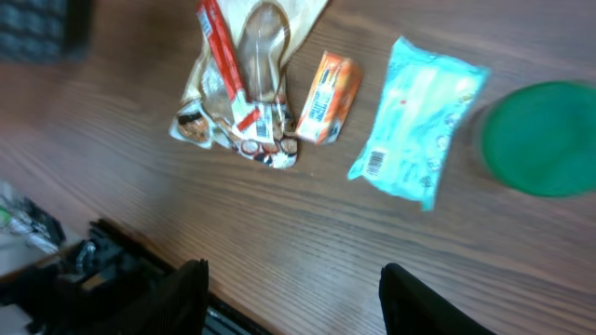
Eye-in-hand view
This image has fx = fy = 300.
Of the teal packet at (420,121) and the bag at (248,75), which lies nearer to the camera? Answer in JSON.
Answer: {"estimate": "teal packet"}
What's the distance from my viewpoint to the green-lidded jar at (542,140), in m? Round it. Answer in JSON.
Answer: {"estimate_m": 0.17}
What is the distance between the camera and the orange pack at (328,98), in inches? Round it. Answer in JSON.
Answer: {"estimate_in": 10}
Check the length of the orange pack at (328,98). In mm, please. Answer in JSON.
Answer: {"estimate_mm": 73}
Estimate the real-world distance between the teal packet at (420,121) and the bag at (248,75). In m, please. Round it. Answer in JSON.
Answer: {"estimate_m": 0.17}
